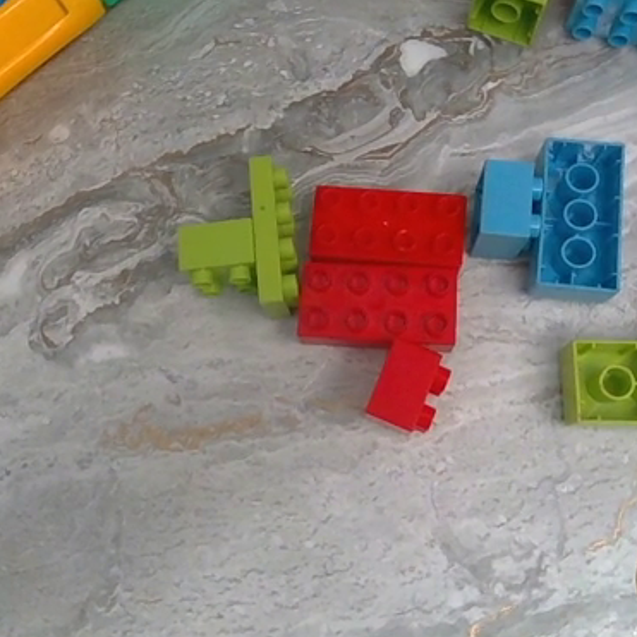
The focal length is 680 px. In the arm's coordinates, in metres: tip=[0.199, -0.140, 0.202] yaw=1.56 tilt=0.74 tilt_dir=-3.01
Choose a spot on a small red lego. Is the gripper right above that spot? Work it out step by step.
Small red lego: at (409, 385)
Going straight down, the gripper lands at: (361, 518)
Gap right in the image ≈ 0.020 m
Gap up in the image ≈ 0.048 m
Image right, in the arm's axes = (cos(yaw), sin(yaw)) = (cos(1.56), sin(1.56)) = (0.011, 1.000)
Image up, in the arm's axes = (-sin(yaw), cos(yaw)) = (-1.000, 0.011)
Move = gap right × image right + gap up × image up = 0.020 × (0.011, 1.000) + 0.048 × (-1.000, 0.011) = (-0.048, 0.021) m
New position = tip + move = (0.199, -0.140) + (-0.048, 0.021) = (0.151, -0.119) m
Length of the move = √((-0.048)² + 0.021²) = 0.052 m
Lined up (within 0.02 m)? 0.052 ≥ 0.02, so no
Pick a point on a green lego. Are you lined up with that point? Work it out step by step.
Green lego: at (248, 242)
Going straight down, the gripper lands at: (361, 518)
Gap right in the image ≈ -0.042 m
Gap up in the image ≈ 0.108 m
Image right, in the arm's axes = (cos(yaw), sin(yaw)) = (cos(1.56), sin(1.56)) = (0.011, 1.000)
Image up, in the arm's axes = (-sin(yaw), cos(yaw)) = (-1.000, 0.011)
Move = gap right × image right + gap up × image up = -0.042 × (0.011, 1.000) + 0.108 × (-1.000, 0.011) = (-0.108, -0.041) m
New position = tip + move = (0.199, -0.140) + (-0.108, -0.041) = (0.091, -0.181) m
Length of the move = √((-0.108)² + (-0.041)²) = 0.116 m
Lined up (within 0.02 m)? 0.116 ≥ 0.02, so no
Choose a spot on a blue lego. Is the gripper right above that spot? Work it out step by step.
Blue lego: at (576, 218)
Going straight down, the gripper lands at: (361, 518)
Gap right in the image ≈ 0.092 m
Gap up in the image ≈ 0.118 m
Image right, in the arm's axes = (cos(yaw), sin(yaw)) = (cos(1.56), sin(1.56)) = (0.011, 1.000)
Image up, in the arm's axes = (-sin(yaw), cos(yaw)) = (-1.000, 0.011)
Move = gap right × image right + gap up × image up = 0.092 × (0.011, 1.000) + 0.118 × (-1.000, 0.011) = (-0.117, 0.093) m
New position = tip + move = (0.199, -0.140) + (-0.117, 0.093) = (0.082, -0.047) m
Length of the move = √((-0.117)² + 0.093²) = 0.149 m
Lined up (within 0.02 m)? 0.149 ≥ 0.02, so no
